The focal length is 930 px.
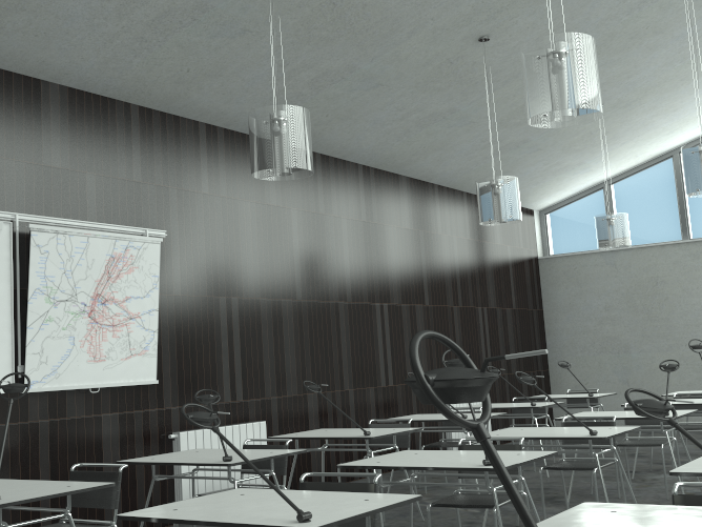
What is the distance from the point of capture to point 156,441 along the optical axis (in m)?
7.05

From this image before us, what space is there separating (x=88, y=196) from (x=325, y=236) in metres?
2.97

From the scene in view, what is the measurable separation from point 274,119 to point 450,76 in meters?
3.73

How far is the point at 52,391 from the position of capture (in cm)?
630

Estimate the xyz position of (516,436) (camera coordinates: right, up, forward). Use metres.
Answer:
(1.02, -1.06, 5.76)

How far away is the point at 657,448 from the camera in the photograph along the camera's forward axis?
1055 centimetres

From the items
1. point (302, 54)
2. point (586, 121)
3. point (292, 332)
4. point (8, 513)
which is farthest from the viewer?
point (292, 332)

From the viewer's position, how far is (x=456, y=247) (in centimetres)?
1160

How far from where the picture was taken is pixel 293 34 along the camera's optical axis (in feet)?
23.1

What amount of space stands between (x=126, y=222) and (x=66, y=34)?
1514 millimetres

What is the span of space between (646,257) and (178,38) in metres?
8.36

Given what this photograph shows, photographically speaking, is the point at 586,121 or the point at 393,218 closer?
the point at 586,121

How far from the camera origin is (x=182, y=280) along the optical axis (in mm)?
7471

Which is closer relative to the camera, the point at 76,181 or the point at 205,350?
the point at 76,181

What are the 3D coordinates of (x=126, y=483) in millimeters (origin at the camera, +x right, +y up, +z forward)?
(-1629, -1594, 6772)

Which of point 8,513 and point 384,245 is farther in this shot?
point 384,245

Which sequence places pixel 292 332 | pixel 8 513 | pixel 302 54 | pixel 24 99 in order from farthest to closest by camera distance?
pixel 292 332 > pixel 302 54 > pixel 24 99 > pixel 8 513

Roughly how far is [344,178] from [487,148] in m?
1.99

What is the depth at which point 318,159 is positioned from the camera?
30.6 ft

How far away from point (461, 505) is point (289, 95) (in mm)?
4237

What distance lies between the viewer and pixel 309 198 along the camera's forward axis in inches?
358

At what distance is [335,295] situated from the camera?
925 cm

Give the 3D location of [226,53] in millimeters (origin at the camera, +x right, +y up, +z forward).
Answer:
(-936, 1581, 6993)
